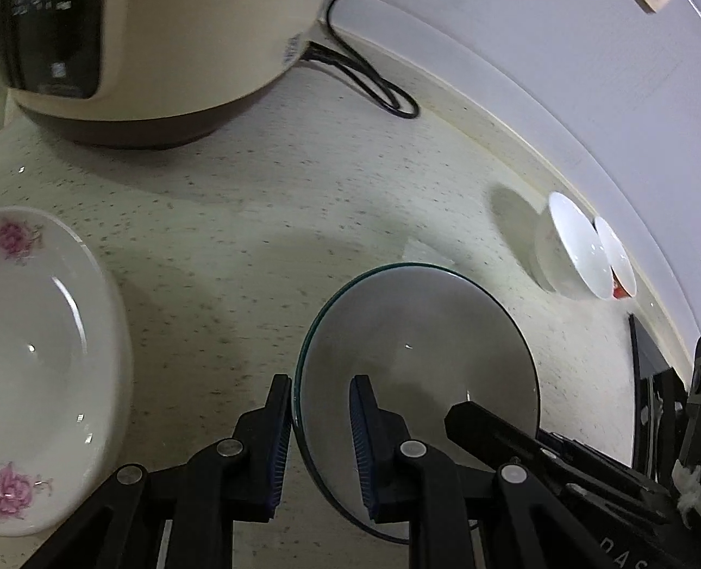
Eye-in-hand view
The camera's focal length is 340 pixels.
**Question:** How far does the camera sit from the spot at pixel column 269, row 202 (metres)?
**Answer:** 0.193m

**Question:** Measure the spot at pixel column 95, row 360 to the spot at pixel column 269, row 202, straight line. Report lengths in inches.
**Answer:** 5.2in

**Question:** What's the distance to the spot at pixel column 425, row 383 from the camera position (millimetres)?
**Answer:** 161mm

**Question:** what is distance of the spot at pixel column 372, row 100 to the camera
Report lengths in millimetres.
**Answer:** 308mm

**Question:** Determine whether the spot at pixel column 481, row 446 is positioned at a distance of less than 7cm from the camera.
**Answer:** no

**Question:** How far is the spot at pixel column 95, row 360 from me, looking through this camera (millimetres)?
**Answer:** 106mm

